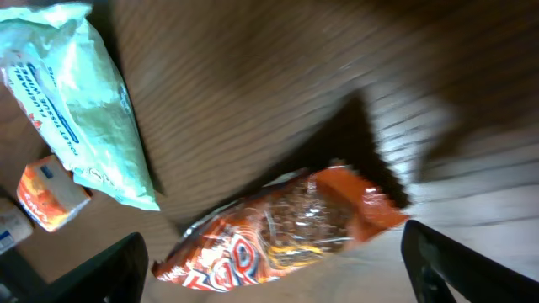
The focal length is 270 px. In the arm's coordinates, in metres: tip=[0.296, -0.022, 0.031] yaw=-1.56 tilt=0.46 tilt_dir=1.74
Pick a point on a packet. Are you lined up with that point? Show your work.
Packet: at (317, 214)
Going straight down, the gripper lands at: (288, 215)
Gap right in the image ≈ 0.010 m
Gap up in the image ≈ 0.004 m
Image right, in the arm's axes = (cos(yaw), sin(yaw)) = (cos(-1.56), sin(-1.56)) = (0.011, -1.000)
Image up, in the arm's axes = (-sin(yaw), cos(yaw)) = (1.000, 0.011)
Move = gap right × image right + gap up × image up = 0.010 × (0.011, -1.000) + 0.004 × (1.000, 0.011) = (0.004, -0.010) m
New position = tip + move = (0.296, -0.022) + (0.004, -0.010) = (0.300, -0.032) m
Distance to move = √(0.004² + (-0.010)²) = 0.011 m
Lined up (within 0.02 m)? 0.011 < 0.02, so yes
